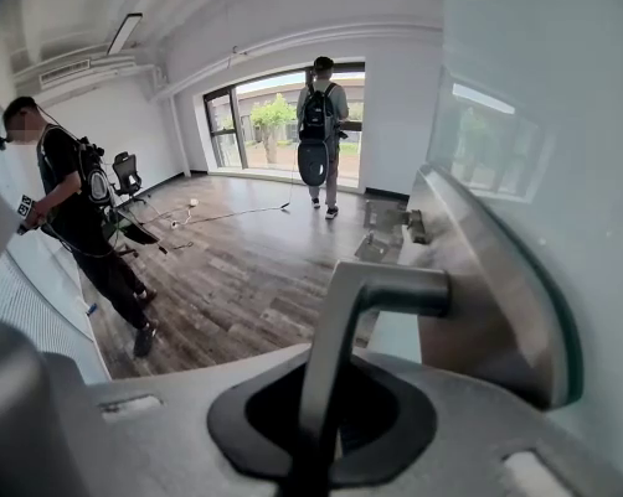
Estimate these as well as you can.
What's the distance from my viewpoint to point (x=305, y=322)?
about 108 centimetres
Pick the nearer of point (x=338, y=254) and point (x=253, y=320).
point (x=253, y=320)
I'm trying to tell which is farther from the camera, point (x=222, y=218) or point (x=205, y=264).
point (x=222, y=218)
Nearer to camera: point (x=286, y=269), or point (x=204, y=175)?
point (x=286, y=269)
